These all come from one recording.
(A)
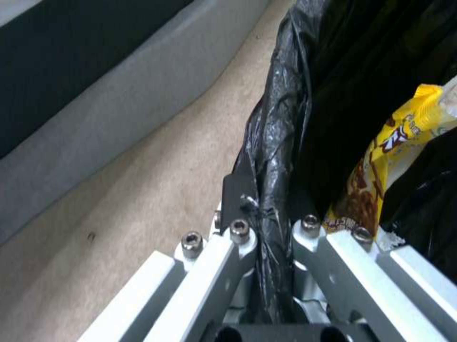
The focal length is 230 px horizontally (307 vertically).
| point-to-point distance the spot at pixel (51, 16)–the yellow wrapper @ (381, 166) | 459 mm. |
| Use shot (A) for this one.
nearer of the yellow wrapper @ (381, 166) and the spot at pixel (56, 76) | The yellow wrapper @ (381, 166). |
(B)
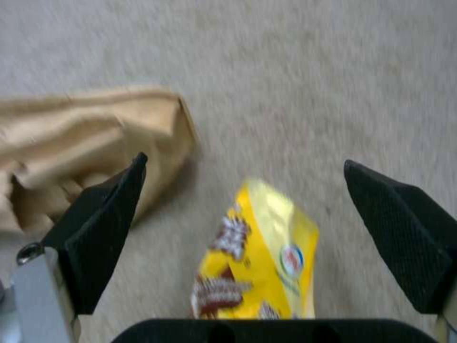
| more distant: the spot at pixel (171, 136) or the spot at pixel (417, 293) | The spot at pixel (171, 136). |
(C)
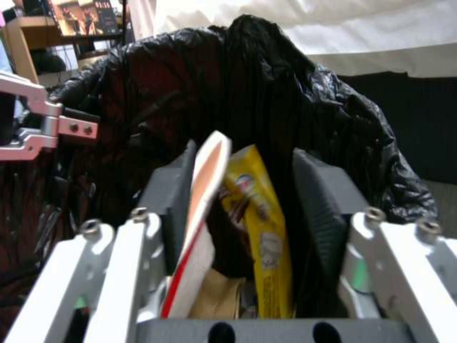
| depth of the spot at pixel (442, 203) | 371 mm. |
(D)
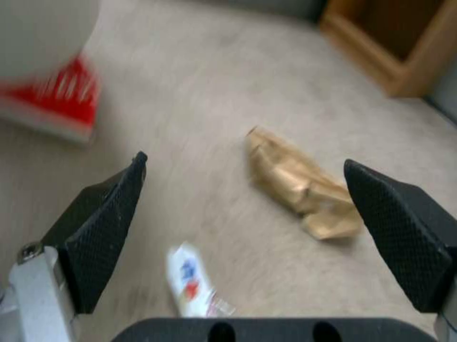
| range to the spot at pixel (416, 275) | 79 mm. |
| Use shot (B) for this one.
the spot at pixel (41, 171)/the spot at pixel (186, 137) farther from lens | The spot at pixel (186, 137). |
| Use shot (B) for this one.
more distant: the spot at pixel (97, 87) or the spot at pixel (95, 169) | The spot at pixel (97, 87). |
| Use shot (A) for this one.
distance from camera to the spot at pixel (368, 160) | 219 mm. |
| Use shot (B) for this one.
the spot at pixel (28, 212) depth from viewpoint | 147 mm. |
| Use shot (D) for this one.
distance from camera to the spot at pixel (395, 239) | 88 mm. |
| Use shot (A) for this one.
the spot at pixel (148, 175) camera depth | 559 mm. |
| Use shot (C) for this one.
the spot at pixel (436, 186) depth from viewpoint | 352 mm. |
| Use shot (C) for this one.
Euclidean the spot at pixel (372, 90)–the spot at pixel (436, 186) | 156 mm. |
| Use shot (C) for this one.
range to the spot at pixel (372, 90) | 327 mm. |
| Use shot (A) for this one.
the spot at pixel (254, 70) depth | 702 mm. |
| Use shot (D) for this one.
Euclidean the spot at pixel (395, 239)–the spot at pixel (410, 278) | 11 mm. |
